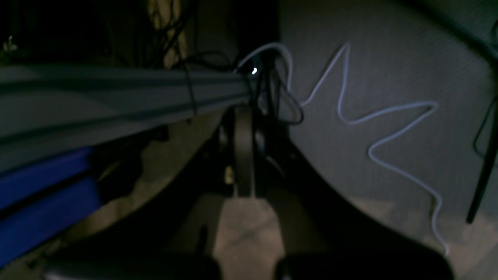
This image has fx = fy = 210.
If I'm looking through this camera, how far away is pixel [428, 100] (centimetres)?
about 26.9 centimetres
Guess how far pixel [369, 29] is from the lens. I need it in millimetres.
about 268 millimetres
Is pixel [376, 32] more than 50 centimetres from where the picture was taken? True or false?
false
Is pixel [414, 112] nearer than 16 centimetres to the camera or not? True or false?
false
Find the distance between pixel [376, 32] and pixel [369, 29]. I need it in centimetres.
about 0.9 centimetres
